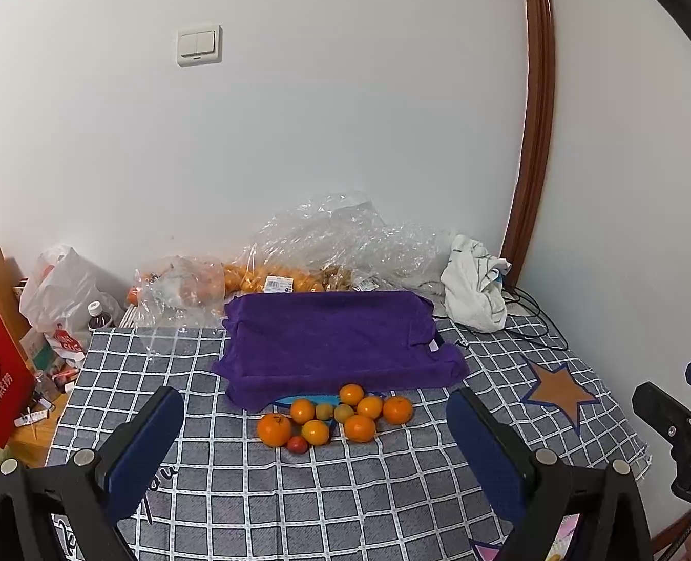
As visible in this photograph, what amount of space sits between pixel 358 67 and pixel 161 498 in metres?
0.787

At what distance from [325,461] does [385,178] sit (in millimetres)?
575

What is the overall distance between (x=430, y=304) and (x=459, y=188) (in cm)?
31.7

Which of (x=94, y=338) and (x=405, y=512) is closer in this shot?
(x=405, y=512)

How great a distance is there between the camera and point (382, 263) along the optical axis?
0.690 meters

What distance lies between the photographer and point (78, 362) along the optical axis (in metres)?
0.527

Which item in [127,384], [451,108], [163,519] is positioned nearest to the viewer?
[163,519]

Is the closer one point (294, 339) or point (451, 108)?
point (294, 339)

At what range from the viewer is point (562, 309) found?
2.144 ft

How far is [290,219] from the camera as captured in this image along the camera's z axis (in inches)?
25.52

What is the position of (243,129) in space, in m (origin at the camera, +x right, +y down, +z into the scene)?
(-0.198, -0.308, 0.558)

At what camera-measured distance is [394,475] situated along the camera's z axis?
1.056 feet

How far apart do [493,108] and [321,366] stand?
2.351ft

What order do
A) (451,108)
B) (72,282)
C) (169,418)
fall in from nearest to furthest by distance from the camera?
1. (169,418)
2. (72,282)
3. (451,108)

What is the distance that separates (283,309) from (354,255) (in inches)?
7.97

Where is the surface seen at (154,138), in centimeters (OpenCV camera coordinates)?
(-38.3, -30.2, 51.4)

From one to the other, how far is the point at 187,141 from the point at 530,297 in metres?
0.916

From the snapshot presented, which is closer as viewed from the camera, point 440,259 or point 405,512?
point 405,512

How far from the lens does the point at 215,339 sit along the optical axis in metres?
0.494

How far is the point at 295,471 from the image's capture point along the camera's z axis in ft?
1.032

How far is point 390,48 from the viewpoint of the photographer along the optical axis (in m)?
0.533

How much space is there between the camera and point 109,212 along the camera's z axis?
555mm

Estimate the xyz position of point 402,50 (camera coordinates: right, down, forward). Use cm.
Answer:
(13.4, -49.6, 54.0)
